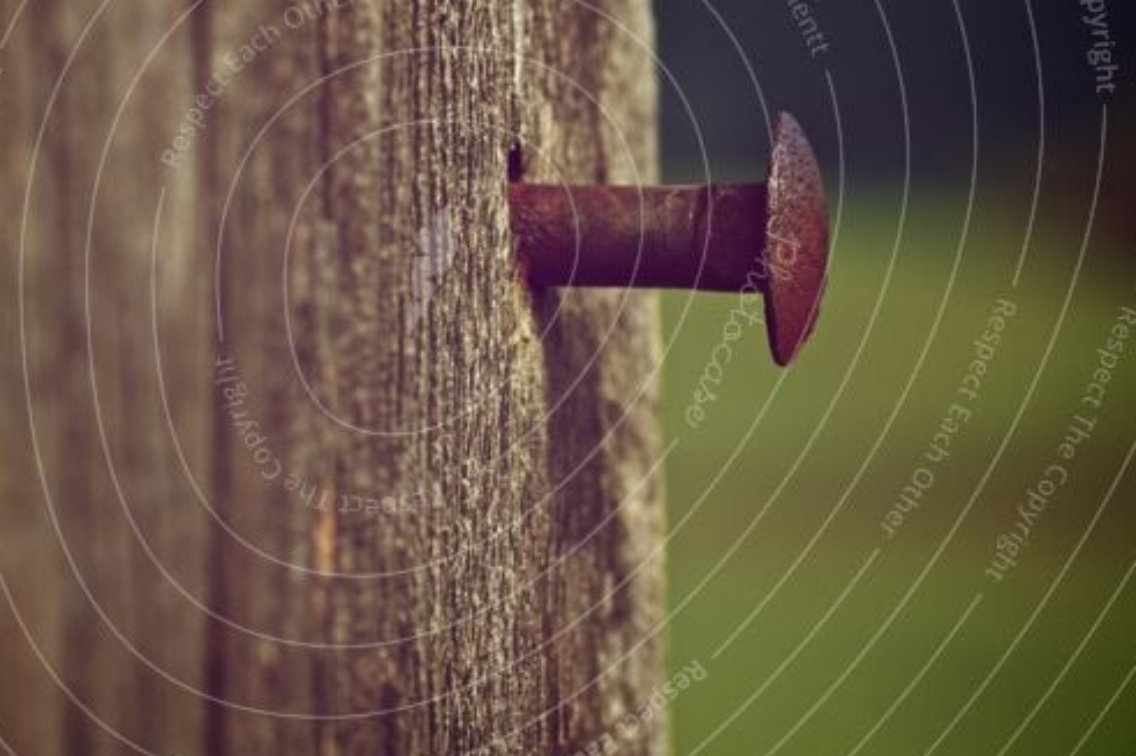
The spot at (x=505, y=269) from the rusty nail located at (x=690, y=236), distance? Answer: 0.012 m.
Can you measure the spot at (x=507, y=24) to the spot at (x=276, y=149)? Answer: 0.020 m.
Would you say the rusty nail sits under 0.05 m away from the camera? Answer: No.
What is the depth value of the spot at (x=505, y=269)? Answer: 0.119 m.
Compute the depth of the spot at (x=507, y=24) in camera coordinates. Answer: 0.122 m.
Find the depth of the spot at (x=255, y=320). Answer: 0.112 m.
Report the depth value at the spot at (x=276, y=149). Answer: 0.111 m.
